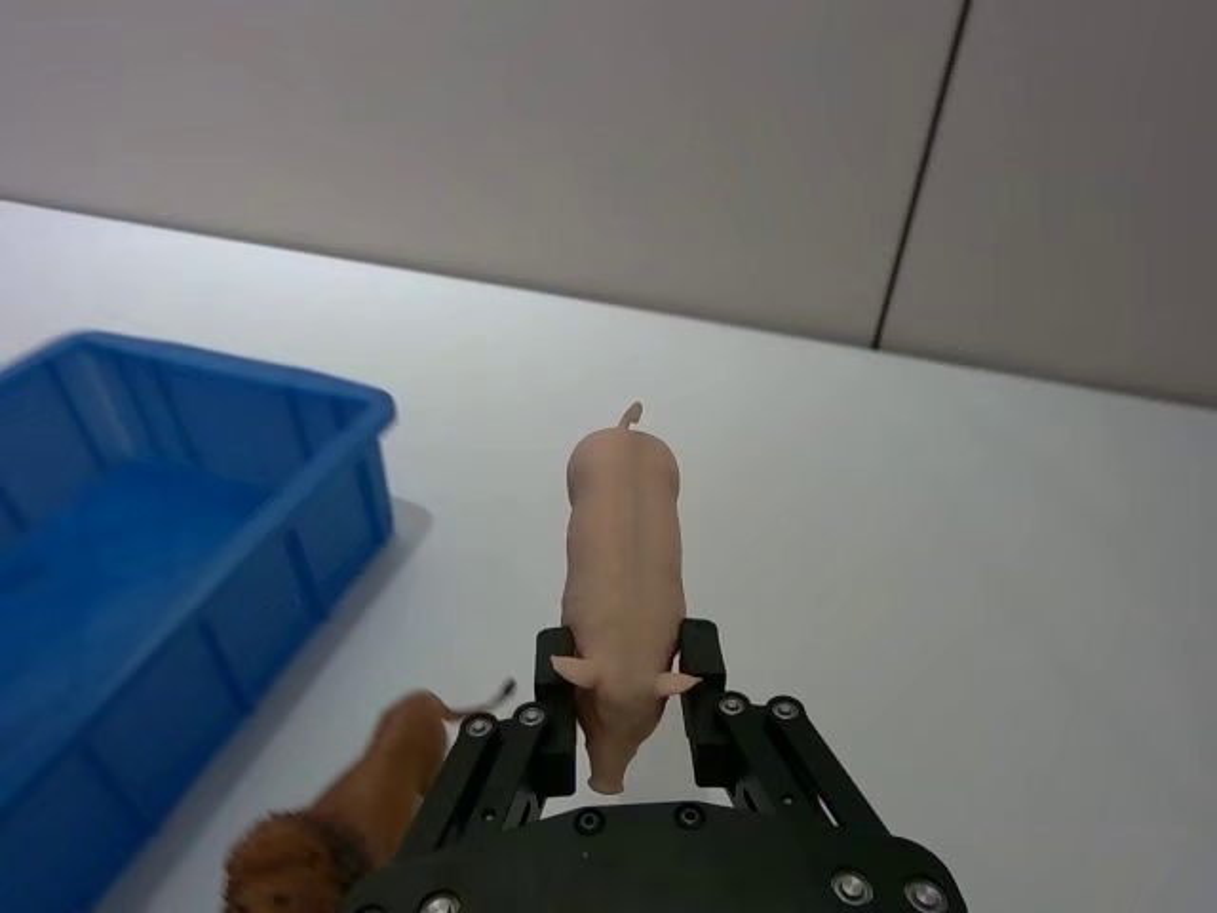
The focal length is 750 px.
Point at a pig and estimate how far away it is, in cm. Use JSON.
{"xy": [622, 598], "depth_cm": 16.6}
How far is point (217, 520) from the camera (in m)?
0.356
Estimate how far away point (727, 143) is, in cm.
46.6
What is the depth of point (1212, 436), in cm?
42.2
